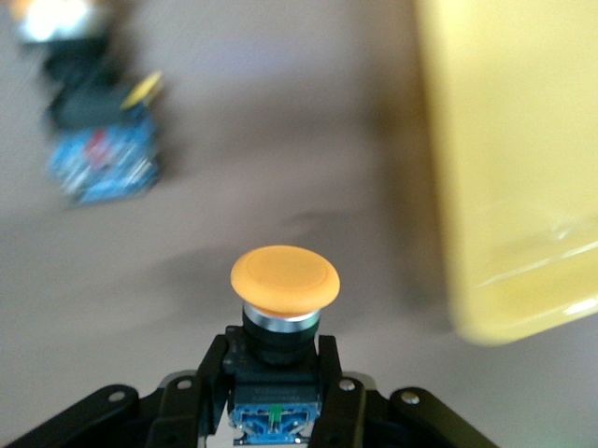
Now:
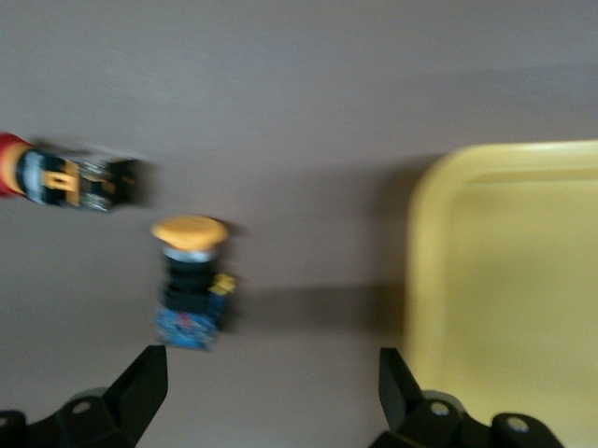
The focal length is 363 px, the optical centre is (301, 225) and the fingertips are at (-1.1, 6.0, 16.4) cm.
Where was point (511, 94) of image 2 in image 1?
out of view
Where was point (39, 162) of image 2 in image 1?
out of view
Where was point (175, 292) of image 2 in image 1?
[66, 101]
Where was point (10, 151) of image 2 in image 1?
out of view
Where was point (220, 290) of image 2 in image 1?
[143, 98]
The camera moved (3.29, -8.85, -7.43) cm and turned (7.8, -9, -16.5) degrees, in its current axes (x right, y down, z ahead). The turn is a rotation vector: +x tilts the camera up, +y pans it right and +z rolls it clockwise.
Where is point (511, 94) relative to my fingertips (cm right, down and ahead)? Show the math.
In image 1: out of view, so can't triangulate
Depth by eye ≈ 20.1 cm
Right of the camera ≈ 11.8 cm
Down from the camera ≈ -7.3 cm
Offset = (right, down, depth) − fingertips = (11.8, -7.3, 20.1) − (-1.1, 6.0, 16.4) = (12.9, -13.3, 3.7) cm
Would closing now pinch that exact spot? no
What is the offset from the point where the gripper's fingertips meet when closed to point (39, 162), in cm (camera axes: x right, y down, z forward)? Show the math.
In image 1: out of view, so can't triangulate
Depth by eye ≈ 18.8 cm
Right of the camera = (x − centre x) × depth ÷ focal length = (39 − 301) × 18.8 ÷ 363 = -13.6 cm
Down from the camera = (y − centre y) × depth ÷ focal length = (162 − 225) × 18.8 ÷ 363 = -3.3 cm
Offset = (right, down, depth) − fingertips = (-13.6, -3.3, 18.8) − (-1.1, 6.0, 16.4) = (-12.5, -9.3, 2.4) cm
Would closing now pinch that exact spot? no
